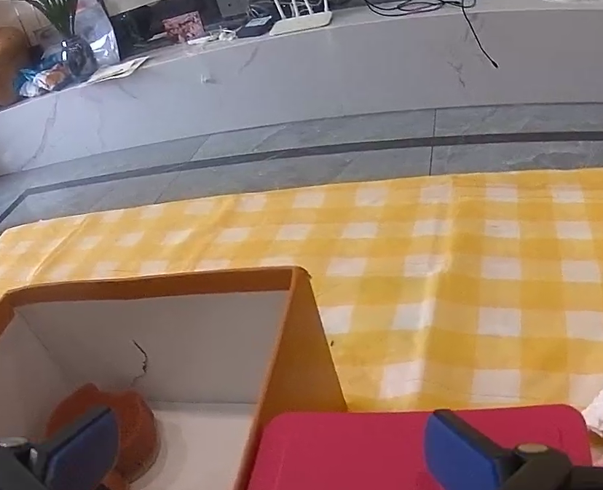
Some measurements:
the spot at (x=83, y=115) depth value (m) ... 1.8
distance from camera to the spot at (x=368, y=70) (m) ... 1.5
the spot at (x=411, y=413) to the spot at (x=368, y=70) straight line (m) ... 1.4
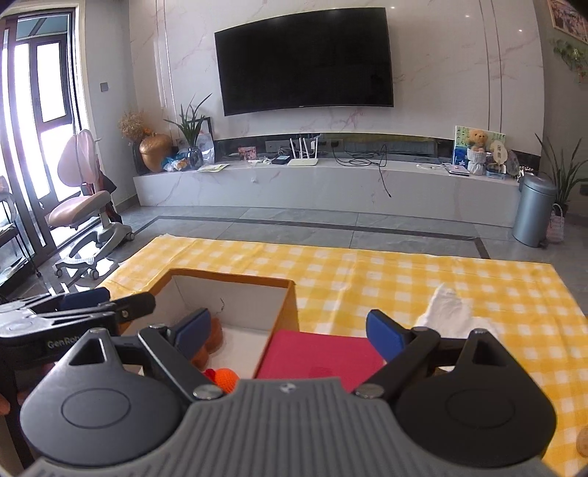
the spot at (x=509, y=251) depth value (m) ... 1.1
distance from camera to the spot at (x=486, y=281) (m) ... 0.4
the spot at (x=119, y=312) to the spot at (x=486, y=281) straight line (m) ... 0.6
